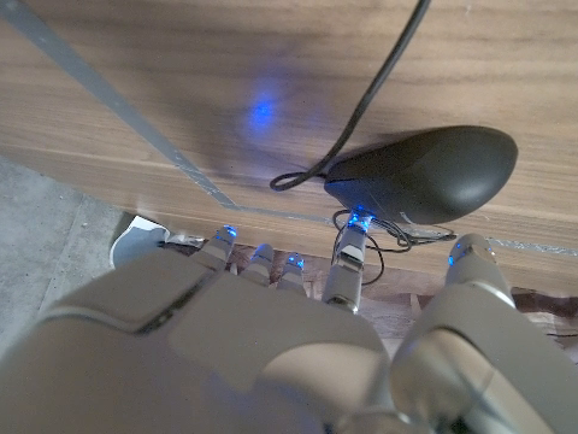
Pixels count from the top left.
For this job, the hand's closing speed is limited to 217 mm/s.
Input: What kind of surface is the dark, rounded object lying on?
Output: A brown wood-grain surface
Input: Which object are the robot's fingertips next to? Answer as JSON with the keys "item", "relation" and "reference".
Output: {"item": "robot fingertips", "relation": "next to", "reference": "black computer mouse"}
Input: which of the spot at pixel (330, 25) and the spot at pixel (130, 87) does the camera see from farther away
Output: The spot at pixel (130, 87)
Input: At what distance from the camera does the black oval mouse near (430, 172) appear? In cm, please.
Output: 12.4 centimetres
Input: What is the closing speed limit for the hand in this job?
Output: 217 mm/s
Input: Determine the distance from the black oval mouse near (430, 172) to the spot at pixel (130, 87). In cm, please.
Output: 15.9 centimetres
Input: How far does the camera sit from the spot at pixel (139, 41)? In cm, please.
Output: 12.2 centimetres
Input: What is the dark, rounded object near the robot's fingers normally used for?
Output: It is used to move a pointer and click on things on a computer screen.
